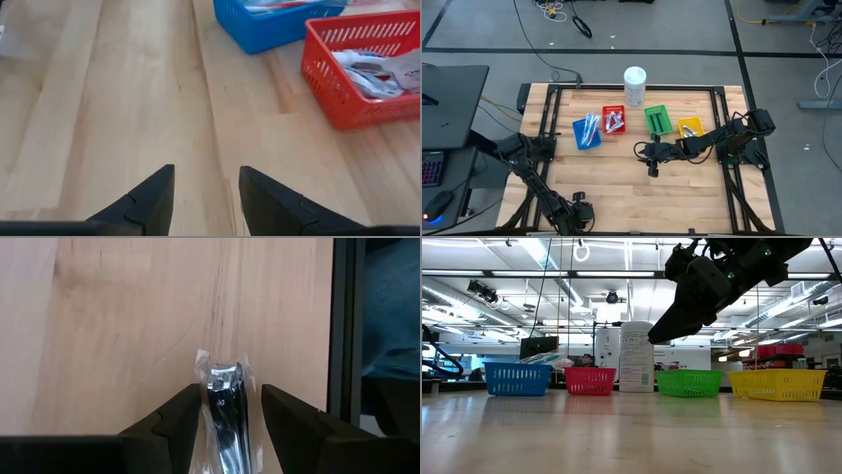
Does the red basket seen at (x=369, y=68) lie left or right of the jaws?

Right.

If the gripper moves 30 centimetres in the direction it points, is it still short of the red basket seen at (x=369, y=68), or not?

No.

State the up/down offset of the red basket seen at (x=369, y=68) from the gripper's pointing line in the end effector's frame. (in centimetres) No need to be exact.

Up: 3 centimetres.

